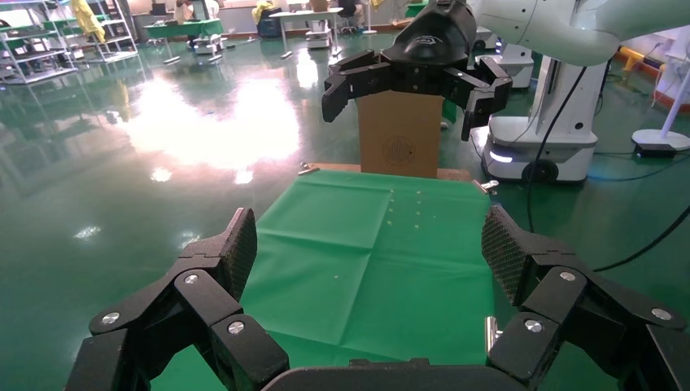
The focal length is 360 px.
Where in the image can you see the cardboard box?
(401, 133)

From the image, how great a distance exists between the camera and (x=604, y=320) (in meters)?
0.094

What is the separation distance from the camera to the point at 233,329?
0.282 feet

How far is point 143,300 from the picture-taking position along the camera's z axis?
9.9 centimetres

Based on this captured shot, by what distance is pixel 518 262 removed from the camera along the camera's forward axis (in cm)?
12.2

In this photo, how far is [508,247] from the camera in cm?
13.0

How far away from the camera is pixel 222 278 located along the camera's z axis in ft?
0.386

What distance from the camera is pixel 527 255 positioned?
117mm

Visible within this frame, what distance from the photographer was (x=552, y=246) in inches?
4.81
